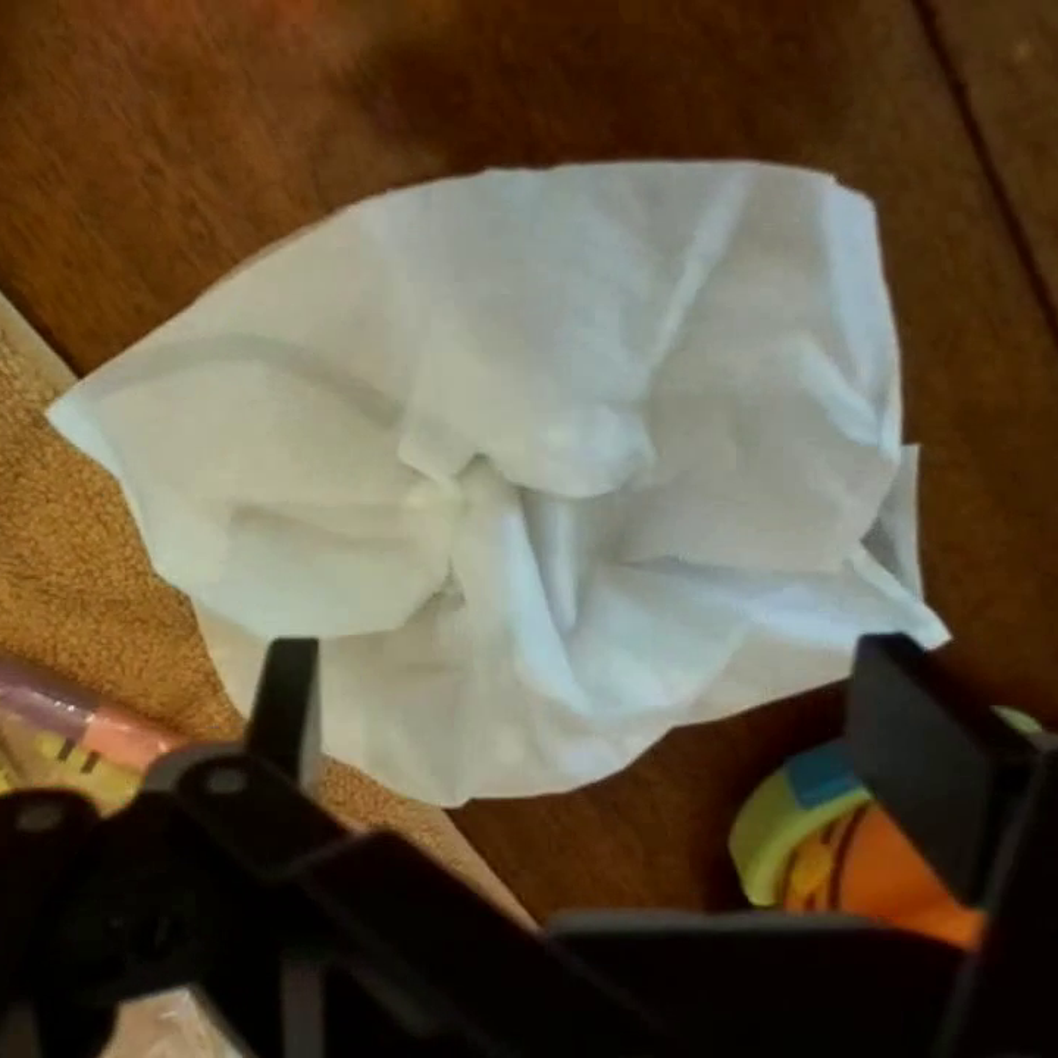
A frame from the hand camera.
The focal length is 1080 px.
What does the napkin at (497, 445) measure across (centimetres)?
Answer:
14.5
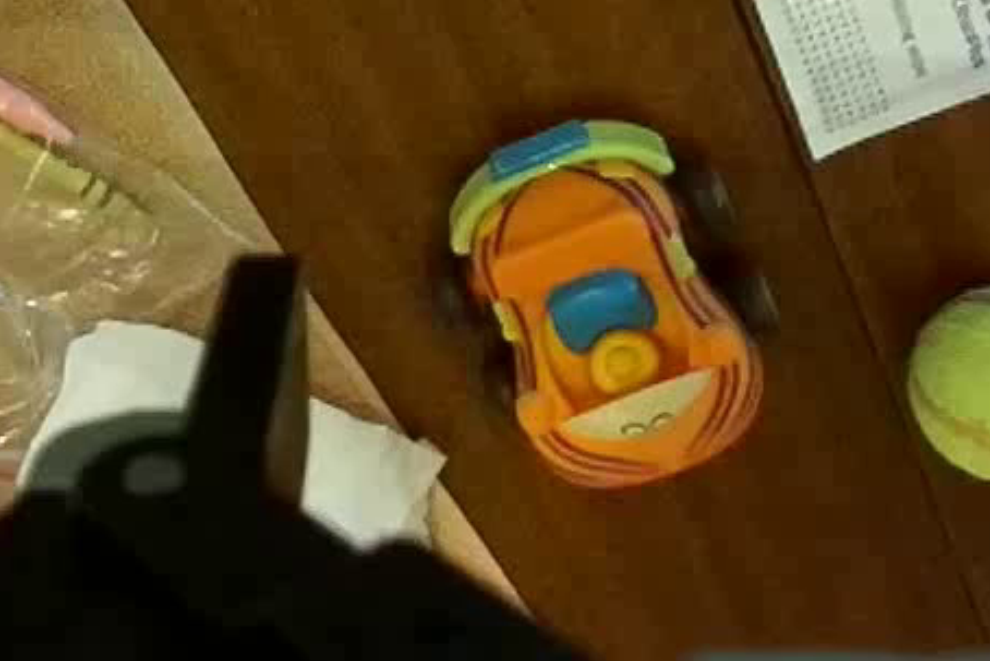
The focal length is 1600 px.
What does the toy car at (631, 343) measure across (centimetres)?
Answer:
6.4
